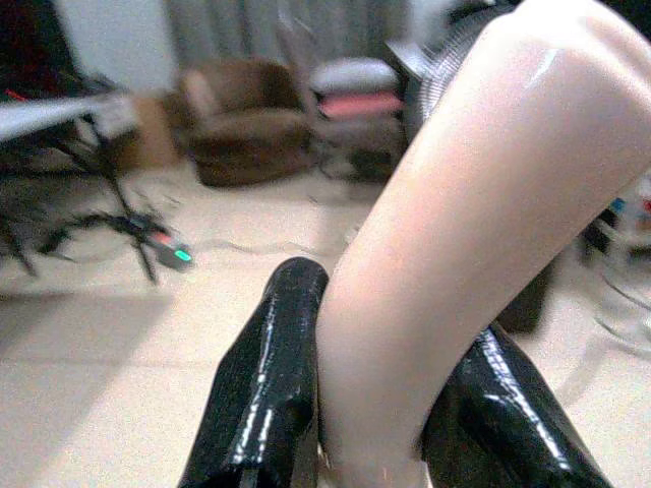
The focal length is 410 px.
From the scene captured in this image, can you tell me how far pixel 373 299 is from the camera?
0.200 ft

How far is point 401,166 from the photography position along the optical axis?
0.065m

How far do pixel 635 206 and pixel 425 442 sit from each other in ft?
4.402

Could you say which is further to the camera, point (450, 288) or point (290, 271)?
point (290, 271)

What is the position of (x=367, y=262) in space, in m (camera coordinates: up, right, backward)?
(-0.003, 0.006, -0.063)

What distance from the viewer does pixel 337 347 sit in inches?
2.50

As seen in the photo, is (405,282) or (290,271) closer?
(405,282)

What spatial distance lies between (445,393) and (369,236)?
2.6 cm

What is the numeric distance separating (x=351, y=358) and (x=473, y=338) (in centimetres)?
1.8

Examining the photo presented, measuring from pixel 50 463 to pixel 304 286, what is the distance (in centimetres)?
110.1

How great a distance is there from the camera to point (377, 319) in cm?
6.0

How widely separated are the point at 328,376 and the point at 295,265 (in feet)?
0.092

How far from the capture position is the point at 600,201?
0.062 meters

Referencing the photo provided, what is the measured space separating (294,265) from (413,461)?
43mm

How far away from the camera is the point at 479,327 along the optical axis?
61mm

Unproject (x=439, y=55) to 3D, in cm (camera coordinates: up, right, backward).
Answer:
(41.5, 25.6, -92.2)

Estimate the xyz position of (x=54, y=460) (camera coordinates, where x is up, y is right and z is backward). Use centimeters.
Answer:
(-47.4, -58.5, -88.5)

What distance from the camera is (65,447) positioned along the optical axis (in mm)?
902

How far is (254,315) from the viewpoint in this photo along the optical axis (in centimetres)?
6.9

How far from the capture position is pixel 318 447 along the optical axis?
61 mm
